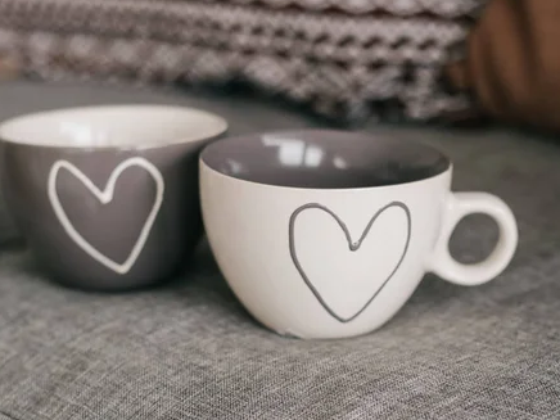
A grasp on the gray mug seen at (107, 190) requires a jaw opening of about 93 millimetres.
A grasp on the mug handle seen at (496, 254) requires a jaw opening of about 34 millimetres.
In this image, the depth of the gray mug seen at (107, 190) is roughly 613 millimetres.
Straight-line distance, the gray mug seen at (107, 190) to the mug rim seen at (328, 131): 112 millimetres.
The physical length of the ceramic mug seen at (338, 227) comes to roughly 136 millimetres.
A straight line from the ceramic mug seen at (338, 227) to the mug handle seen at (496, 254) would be 86 millimetres long.
